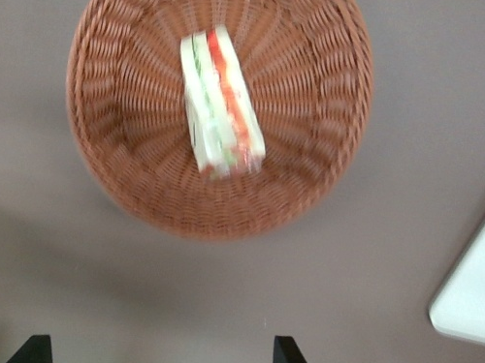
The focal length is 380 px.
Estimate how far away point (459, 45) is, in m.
0.39
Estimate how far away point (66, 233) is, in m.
0.49
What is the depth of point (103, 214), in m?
0.48
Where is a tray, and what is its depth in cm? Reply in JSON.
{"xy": [472, 294], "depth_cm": 50.3}
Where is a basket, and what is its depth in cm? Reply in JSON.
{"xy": [113, 129], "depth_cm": 41.9}
